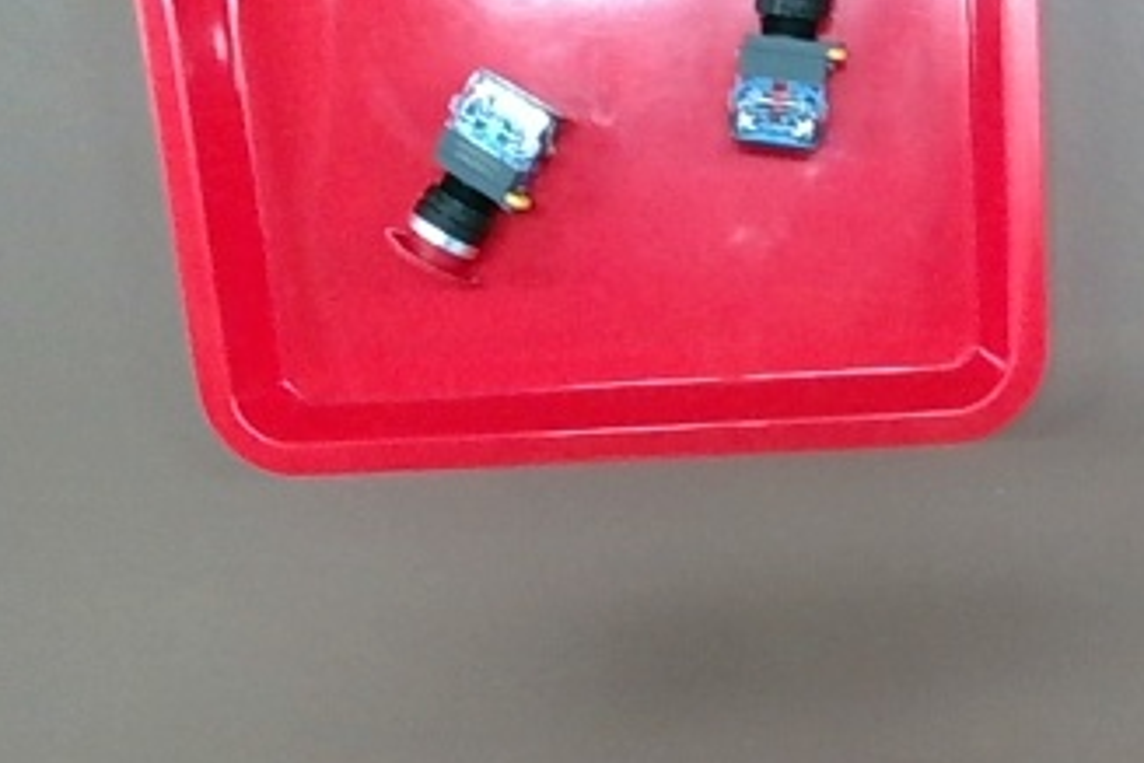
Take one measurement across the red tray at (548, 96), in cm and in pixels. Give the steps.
Real size ≈ 32.9 cm
Opposite edges: (158, 123), (1037, 64)
Size in pixels = √((1037 - 158)² + (123 - 64)²) = 881 px
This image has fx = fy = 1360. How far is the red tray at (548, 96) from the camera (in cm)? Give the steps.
Distance = focal length × real size / size in pixels = 1360 × 32.9 / 881 = 50.8 cm
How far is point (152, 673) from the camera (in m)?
0.593
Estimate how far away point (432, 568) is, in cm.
57.6
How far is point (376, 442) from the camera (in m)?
0.537
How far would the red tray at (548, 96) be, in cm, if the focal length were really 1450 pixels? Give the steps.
Distance = focal length × real size / size in pixels = 1450 × 32.9 / 881 = 54.1 cm
